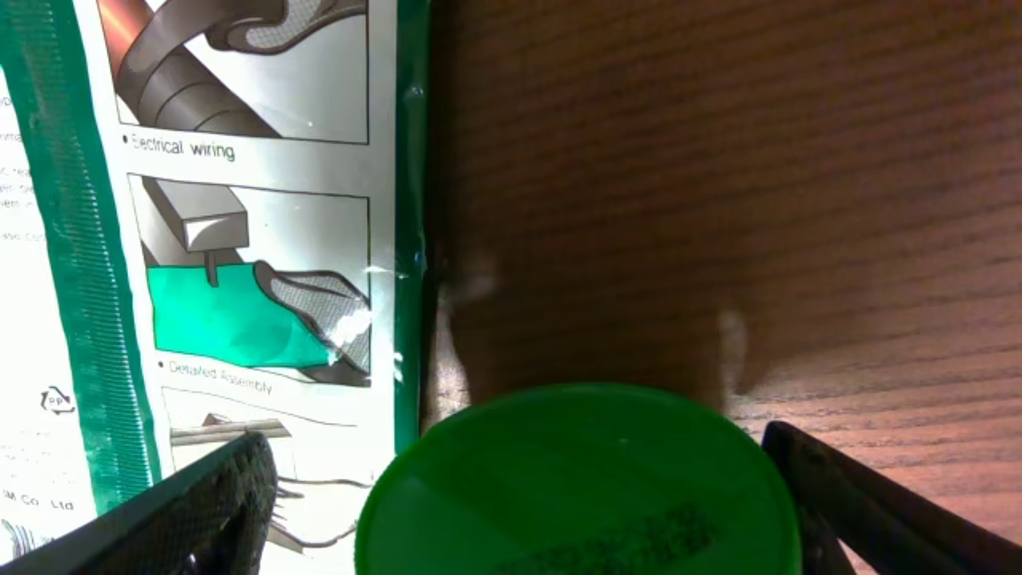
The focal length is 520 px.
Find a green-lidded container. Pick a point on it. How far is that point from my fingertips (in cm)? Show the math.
Where the fingertips would meet: at (505, 475), depth ≈ 9.5 cm
Green-lidded container: at (580, 478), depth ≈ 8.1 cm
Forward = object depth - fingertip depth = 8.1 - 9.5 = -1.4 cm
Right of the fingertips ≈ 1.2 cm
Down from the fingertips ≈ -0.5 cm
Total distance = √(forward² + right² + down²) = √((-1.4)² + 1.2² + (-0.5)²) = 1.9 cm
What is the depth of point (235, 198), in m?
0.097
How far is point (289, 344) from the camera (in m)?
0.104
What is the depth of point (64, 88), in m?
0.097
